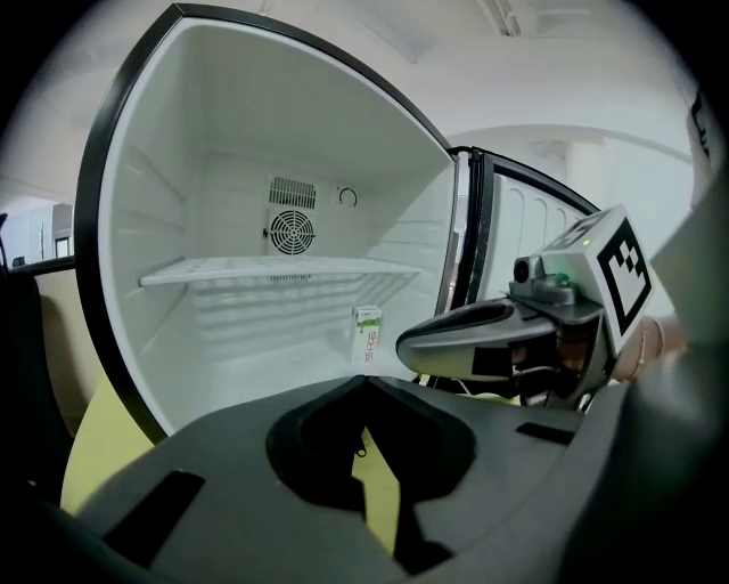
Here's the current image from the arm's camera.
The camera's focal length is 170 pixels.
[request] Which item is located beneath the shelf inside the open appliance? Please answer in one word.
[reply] Carton
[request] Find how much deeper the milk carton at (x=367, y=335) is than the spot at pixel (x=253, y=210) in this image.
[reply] ~85 mm
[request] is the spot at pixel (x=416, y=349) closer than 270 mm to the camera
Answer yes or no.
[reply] yes
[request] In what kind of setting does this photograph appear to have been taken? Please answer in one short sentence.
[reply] It appears to have been taken indoors, in a room with pale walls.
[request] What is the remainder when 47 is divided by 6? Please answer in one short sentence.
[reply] The remainder is 5.
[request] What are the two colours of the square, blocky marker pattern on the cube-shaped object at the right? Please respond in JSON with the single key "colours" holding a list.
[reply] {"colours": ["black", "white"]}
